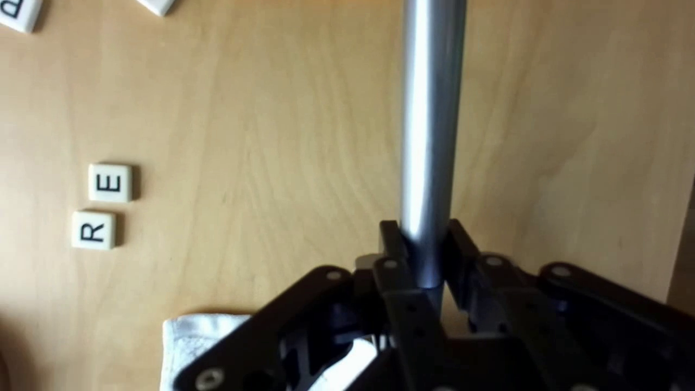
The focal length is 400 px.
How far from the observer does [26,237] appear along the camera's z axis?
0.659 ft

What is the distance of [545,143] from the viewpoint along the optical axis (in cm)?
21.1

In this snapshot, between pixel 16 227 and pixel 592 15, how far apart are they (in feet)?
1.018

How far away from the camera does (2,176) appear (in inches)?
7.71

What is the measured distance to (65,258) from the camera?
0.204 m

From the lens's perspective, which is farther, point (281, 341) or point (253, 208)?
point (253, 208)

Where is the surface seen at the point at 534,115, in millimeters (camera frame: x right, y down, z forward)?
(96, -43, 209)

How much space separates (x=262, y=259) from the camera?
211mm

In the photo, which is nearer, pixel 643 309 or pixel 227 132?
pixel 643 309

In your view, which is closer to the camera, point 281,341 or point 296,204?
point 281,341

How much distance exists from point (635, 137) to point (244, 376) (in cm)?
22.9

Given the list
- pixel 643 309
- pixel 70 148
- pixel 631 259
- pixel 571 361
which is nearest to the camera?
pixel 571 361

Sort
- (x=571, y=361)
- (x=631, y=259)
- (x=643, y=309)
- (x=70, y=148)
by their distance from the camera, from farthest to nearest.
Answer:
(x=631, y=259), (x=70, y=148), (x=643, y=309), (x=571, y=361)

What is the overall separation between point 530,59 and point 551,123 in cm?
3.5

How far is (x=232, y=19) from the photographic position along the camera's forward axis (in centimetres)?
19.2

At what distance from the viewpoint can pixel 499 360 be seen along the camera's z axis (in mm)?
89

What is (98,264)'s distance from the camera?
0.673ft

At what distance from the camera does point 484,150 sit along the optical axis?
21.0cm

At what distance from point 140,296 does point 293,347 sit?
0.488 feet

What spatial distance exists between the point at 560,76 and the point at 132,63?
8.44 inches

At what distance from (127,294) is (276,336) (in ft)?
0.499

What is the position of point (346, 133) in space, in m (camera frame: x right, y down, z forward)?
(-0.002, -0.033, 0.204)

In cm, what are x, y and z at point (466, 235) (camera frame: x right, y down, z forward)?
(4.4, 1.4, 15.0)
